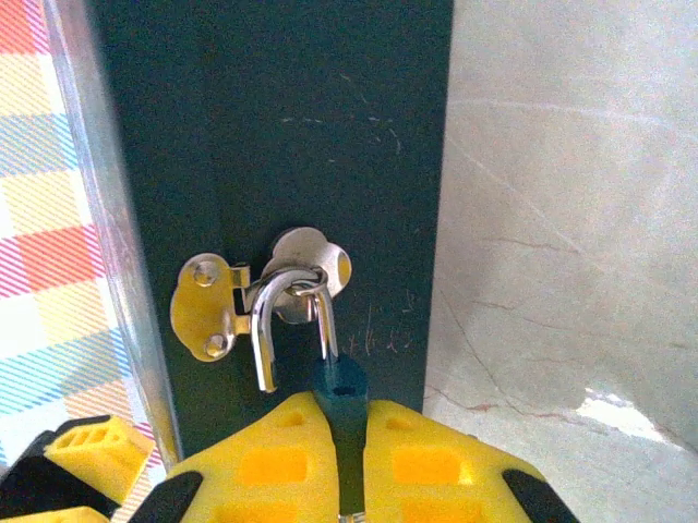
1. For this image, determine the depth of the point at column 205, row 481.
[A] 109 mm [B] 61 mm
[B]
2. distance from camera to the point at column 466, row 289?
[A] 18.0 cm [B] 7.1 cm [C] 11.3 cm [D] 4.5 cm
[C]
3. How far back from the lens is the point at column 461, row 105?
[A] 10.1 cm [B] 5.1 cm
[A]
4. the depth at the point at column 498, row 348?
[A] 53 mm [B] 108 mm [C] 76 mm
[B]
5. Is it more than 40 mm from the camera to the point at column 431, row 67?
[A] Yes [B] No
[A]
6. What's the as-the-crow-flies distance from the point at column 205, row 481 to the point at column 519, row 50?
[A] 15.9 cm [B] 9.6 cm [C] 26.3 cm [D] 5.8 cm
[B]
